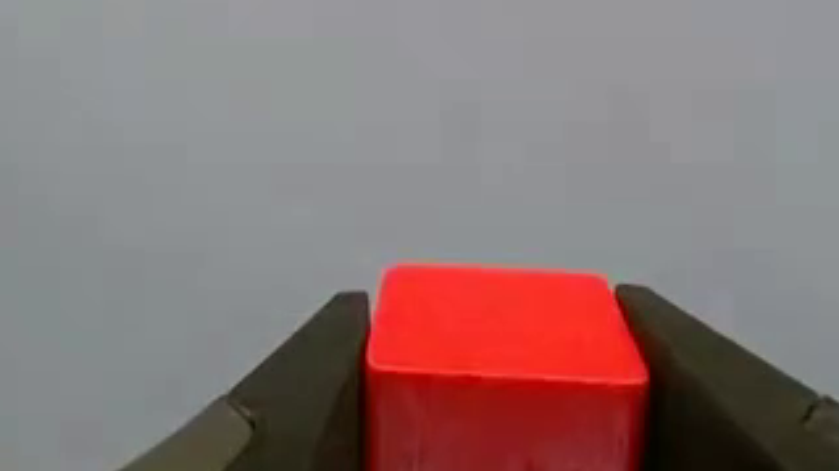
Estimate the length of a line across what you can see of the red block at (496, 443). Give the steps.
Actual size ≈ 2.6 cm
Edges: (366, 435), (639, 452)
Apparent size = √((639 − 366)² + (452 − 435)²) = 274 px
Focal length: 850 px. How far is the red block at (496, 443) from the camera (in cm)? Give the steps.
Distance = focal length × actual size ÷ apparent size = 850 × 2.6 ÷ 274 = 8.1 cm
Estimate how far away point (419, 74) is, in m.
0.281
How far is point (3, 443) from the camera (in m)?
0.234
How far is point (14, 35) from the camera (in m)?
0.308
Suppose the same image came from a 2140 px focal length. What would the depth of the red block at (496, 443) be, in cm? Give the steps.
Distance = focal length × actual size ÷ apparent size = 2140 × 2.6 ÷ 274 = 20.3 cm
